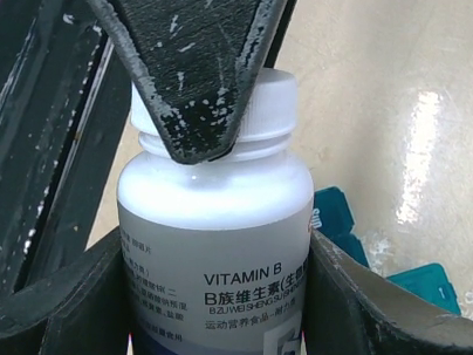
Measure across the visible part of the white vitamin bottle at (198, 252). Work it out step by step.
Actual size ≈ 4.5 cm
Opposite edges: (126, 260), (310, 241)
Size in pixels = √((310 - 126)² + (260 - 241)²) = 185 px
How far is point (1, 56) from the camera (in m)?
0.364
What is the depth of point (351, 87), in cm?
30.7
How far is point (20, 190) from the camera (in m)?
0.333
